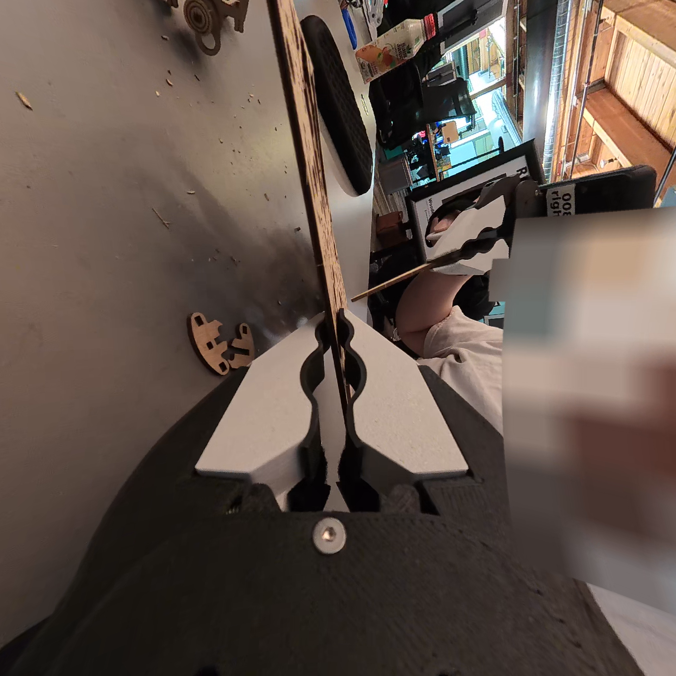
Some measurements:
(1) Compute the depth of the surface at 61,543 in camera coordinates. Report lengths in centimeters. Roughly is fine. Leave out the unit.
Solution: 8
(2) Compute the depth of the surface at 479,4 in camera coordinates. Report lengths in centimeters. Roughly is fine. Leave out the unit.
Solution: 128
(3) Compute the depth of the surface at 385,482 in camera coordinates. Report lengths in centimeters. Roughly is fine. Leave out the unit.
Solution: 7
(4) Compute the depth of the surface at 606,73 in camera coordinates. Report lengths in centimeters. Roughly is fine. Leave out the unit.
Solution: 470
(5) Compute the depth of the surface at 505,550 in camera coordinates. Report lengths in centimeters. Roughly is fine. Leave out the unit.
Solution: 5
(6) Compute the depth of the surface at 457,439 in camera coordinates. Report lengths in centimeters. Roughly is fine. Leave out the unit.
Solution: 7
